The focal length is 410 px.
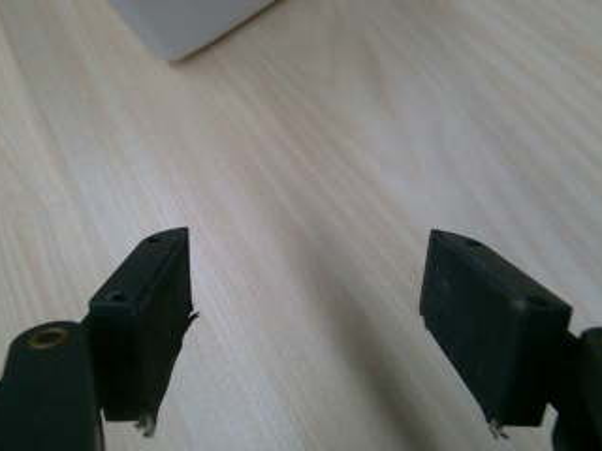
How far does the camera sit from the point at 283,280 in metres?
0.169

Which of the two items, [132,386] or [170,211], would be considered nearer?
[132,386]

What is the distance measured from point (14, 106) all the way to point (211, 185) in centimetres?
12.8

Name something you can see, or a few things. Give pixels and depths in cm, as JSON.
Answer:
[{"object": "box", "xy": [183, 23], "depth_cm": 17.4}]

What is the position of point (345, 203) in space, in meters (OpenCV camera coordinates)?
(0.018, -0.009, 0.173)

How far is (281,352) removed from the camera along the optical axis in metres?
0.162

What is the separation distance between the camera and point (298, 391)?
158mm

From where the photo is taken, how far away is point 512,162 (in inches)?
6.62

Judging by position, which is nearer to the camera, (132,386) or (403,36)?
(132,386)

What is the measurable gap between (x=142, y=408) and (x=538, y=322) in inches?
2.72

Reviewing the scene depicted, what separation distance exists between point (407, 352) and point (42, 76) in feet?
0.753

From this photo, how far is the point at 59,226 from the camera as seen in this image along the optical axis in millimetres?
189

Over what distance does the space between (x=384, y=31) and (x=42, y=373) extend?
0.188 m

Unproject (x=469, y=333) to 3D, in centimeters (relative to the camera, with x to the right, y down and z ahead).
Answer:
(3.4, 2.2, 8.5)

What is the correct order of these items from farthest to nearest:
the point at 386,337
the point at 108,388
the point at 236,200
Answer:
the point at 236,200
the point at 386,337
the point at 108,388

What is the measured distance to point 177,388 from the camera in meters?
0.164

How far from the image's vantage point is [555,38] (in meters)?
0.177

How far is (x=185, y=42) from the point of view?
7.26 inches
